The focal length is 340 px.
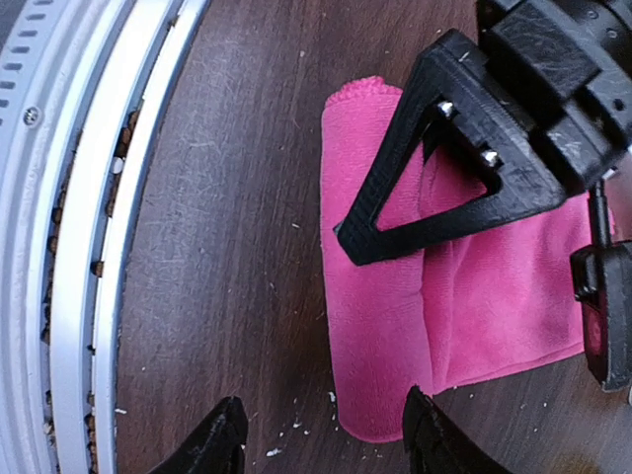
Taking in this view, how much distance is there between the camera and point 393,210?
0.388 feet

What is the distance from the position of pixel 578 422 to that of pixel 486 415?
119 mm

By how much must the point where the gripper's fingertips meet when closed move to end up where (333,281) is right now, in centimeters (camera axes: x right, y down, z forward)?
(0.3, -3.6, 3.7)

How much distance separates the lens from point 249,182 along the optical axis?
14.9 centimetres

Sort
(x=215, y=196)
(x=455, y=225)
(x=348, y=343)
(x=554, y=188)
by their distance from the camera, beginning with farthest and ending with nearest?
(x=215, y=196) > (x=348, y=343) > (x=455, y=225) > (x=554, y=188)

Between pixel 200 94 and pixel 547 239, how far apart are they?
195mm

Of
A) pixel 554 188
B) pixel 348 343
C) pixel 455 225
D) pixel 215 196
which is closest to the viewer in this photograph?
pixel 554 188

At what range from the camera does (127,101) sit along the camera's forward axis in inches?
5.44

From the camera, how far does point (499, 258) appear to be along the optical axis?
0.490 ft

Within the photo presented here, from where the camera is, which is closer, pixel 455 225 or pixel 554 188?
pixel 554 188

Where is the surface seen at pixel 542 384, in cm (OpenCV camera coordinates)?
(15.3, 10.3, 18.0)

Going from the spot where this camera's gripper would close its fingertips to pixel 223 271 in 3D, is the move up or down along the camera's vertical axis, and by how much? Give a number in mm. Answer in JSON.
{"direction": "up", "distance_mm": 38}

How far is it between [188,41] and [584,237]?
0.802 ft

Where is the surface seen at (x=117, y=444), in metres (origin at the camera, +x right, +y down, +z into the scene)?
(-0.116, 0.119, 0.140)

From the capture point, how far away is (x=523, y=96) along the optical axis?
0.079m

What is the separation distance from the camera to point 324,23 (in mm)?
152

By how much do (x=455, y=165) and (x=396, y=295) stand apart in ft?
0.205

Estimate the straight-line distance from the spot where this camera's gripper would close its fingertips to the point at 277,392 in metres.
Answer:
0.069

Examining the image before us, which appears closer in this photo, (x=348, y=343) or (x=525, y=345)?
(x=348, y=343)

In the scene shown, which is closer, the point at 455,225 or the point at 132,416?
the point at 455,225

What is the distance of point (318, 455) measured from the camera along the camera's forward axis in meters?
0.157

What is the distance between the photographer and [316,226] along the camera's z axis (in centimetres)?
15.4

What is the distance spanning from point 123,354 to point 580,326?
0.260 metres

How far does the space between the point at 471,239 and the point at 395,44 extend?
0.359 feet

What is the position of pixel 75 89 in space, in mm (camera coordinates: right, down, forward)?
(-129, -76, 131)

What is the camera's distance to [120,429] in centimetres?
14.0

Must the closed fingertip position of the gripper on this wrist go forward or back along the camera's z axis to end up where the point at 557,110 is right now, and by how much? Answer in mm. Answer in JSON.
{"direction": "back", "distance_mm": 24}
